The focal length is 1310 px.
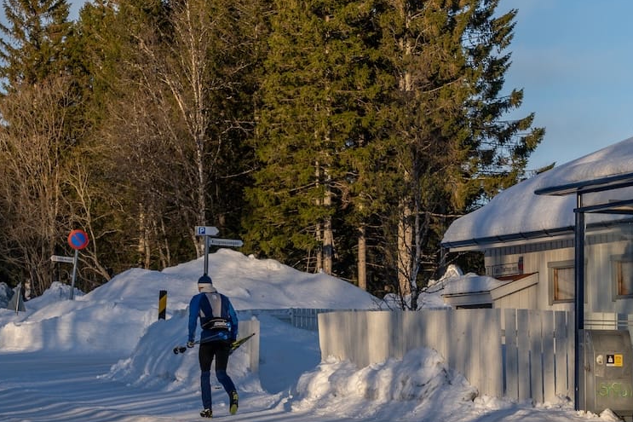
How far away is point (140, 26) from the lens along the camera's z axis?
63.4m

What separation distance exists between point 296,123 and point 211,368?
35143 millimetres

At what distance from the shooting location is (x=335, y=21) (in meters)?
50.5

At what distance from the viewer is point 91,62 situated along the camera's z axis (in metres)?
80.1

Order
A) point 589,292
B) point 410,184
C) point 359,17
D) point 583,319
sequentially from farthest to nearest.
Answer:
point 359,17
point 410,184
point 589,292
point 583,319

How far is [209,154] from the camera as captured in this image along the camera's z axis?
185 feet

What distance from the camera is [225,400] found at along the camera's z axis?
17762mm

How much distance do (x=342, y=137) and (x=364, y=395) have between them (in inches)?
1362

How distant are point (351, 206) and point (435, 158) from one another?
42.4ft

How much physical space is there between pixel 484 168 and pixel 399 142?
11.2 meters

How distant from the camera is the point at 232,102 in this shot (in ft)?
195

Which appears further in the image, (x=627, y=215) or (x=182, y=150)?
(x=182, y=150)

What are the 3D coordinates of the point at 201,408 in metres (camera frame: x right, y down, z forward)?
(-1.43, 2.46, 16.59)

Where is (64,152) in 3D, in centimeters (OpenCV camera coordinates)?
(-1322, -310, 7055)

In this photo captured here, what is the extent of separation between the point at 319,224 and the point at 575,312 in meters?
38.8

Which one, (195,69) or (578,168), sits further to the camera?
(195,69)

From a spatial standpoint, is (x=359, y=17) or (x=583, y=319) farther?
(x=359, y=17)

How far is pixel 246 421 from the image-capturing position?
15.1 meters

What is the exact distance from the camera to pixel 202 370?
1568 cm

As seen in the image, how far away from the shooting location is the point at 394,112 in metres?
46.9

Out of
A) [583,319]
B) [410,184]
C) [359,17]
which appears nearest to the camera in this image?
[583,319]

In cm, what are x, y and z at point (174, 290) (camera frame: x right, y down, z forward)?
(-438, 245, 4119)

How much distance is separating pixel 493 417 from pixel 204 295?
3.97m
